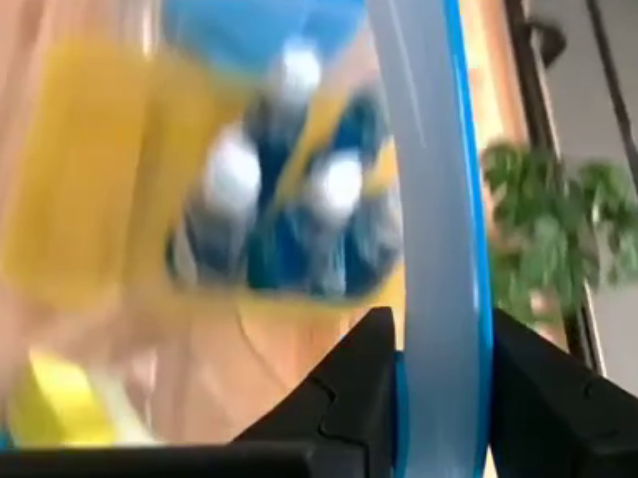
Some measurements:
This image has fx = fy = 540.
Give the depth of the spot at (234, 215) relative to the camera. 30.6 centimetres
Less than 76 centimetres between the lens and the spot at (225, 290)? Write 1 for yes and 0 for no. 1
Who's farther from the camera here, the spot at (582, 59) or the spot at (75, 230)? the spot at (582, 59)
